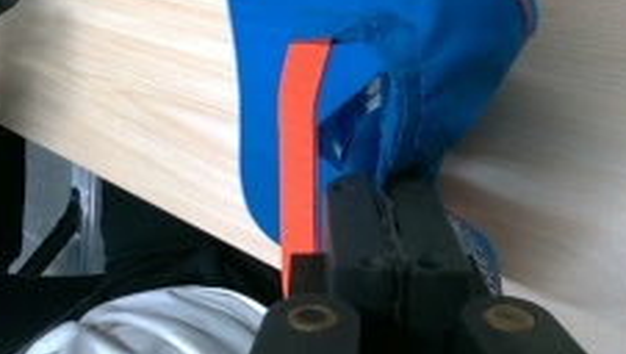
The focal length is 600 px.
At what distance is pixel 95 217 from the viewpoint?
1.57 metres

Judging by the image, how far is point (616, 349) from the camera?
0.784 feet

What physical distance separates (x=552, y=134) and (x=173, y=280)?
377 mm

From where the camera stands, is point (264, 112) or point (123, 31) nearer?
point (264, 112)

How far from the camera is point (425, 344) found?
8.0 cm

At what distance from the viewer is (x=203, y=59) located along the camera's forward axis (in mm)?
358

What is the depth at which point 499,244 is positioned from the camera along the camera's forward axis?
0.26 meters

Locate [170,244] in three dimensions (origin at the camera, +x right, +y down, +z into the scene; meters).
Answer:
(-0.128, 0.061, 0.545)

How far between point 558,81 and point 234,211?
0.20 m

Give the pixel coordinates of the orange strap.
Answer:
(303, 142)

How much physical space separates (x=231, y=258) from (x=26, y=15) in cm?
25.1

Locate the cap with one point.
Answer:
(400, 4)

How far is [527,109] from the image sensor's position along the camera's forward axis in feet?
0.80

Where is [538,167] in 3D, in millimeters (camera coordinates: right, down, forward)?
(93, -4, 246)

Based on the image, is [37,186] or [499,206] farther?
[37,186]

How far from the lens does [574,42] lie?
22.9cm

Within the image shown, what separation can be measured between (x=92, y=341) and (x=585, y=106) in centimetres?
38.0

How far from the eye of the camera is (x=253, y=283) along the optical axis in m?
0.48

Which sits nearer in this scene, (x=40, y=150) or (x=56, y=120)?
(x=56, y=120)
